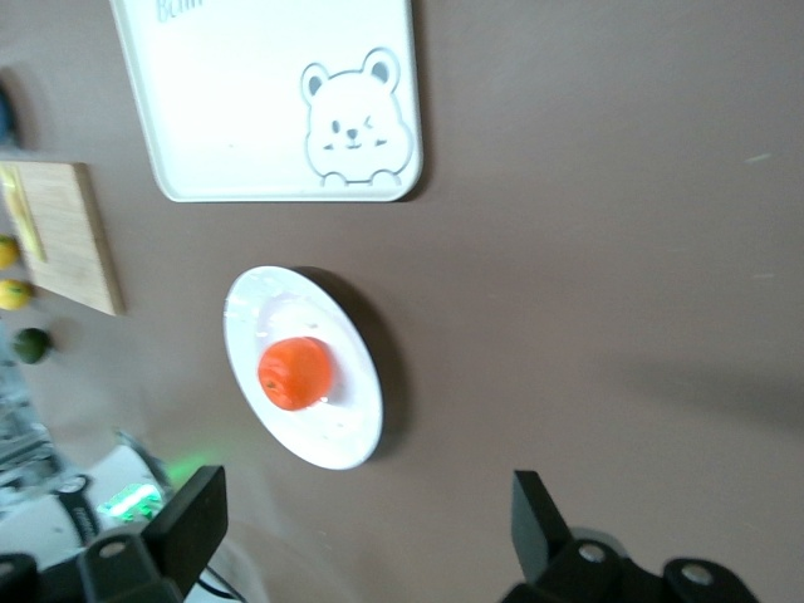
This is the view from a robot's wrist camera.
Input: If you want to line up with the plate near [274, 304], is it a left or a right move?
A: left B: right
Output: A
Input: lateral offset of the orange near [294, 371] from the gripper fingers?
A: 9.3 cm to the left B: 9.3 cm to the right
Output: A
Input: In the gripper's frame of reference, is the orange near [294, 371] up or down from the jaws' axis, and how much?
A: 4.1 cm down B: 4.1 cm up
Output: A
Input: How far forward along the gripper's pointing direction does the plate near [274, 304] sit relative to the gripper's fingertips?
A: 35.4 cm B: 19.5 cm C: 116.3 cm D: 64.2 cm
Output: A
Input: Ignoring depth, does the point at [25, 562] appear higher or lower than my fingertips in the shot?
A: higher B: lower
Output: B
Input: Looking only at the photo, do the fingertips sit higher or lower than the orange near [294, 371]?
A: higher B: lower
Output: B
